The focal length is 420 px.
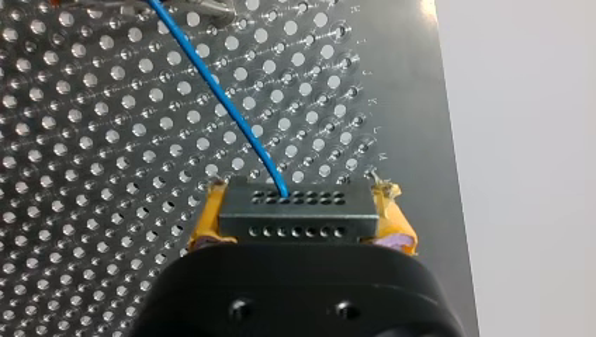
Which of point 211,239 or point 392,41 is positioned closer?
point 211,239

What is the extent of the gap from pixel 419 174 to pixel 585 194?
0.440 ft

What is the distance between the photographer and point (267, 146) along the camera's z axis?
0.975 feet

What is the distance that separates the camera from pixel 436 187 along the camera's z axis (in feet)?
1.005

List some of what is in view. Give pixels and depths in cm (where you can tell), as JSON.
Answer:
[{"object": "blue cable", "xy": [218, 91]}, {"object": "grey connector", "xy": [295, 219], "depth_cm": 12.1}, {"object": "perforated table", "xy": [86, 232], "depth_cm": 32.2}]

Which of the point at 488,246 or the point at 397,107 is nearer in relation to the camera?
the point at 397,107

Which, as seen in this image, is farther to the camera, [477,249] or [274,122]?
[477,249]

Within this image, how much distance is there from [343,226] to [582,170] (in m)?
0.279

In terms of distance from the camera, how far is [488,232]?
0.332 m

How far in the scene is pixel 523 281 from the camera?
34.8 centimetres

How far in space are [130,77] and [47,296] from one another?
0.642ft

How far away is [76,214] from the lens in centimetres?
32.0

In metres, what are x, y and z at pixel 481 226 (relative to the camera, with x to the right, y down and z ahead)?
(0.144, 0.042, 0.330)

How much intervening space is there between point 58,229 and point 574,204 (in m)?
0.395

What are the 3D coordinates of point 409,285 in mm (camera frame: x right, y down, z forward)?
(21, 21, 80)

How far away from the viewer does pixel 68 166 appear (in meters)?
0.305

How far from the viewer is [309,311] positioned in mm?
74

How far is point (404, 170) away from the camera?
0.991ft
